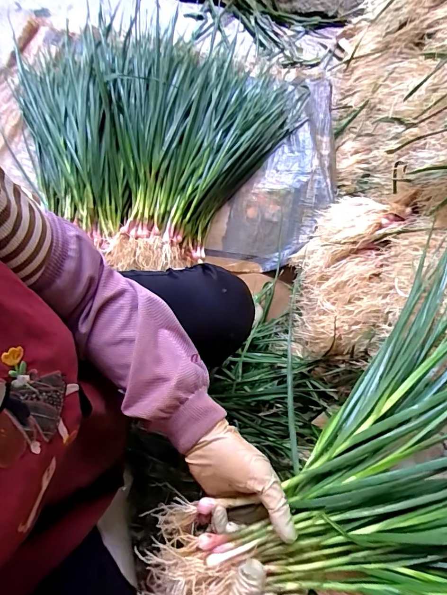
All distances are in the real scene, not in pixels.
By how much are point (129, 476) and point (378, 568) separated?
1.641 ft

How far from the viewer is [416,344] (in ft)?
1.274

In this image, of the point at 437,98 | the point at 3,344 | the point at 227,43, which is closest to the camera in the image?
the point at 3,344

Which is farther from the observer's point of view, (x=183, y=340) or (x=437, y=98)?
(x=437, y=98)

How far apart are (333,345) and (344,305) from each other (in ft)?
0.242

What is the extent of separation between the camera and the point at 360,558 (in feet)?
1.047

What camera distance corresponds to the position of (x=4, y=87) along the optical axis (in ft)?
3.007

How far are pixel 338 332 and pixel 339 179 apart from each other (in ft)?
1.441

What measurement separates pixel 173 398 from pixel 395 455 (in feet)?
0.677

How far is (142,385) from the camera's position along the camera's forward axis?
0.350 meters

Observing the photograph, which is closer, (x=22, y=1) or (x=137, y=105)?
(x=137, y=105)

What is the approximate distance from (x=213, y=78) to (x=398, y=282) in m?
0.699

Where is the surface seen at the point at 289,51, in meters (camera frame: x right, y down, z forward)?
(0.176, -0.654, 0.955)

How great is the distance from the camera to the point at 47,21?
3.120ft

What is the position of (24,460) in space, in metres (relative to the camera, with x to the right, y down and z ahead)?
(-0.144, 0.118, 0.260)

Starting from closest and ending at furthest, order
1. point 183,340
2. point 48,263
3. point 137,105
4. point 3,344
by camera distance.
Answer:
point 3,344, point 48,263, point 183,340, point 137,105

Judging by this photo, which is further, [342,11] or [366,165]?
[342,11]

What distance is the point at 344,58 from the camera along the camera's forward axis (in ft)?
3.122

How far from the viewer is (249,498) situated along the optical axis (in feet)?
1.093

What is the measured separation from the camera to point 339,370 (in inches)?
24.57

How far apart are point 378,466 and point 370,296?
1.007 feet

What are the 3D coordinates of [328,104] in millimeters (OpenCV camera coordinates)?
(273, -502, 935)

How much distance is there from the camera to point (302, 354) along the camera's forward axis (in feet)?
2.295
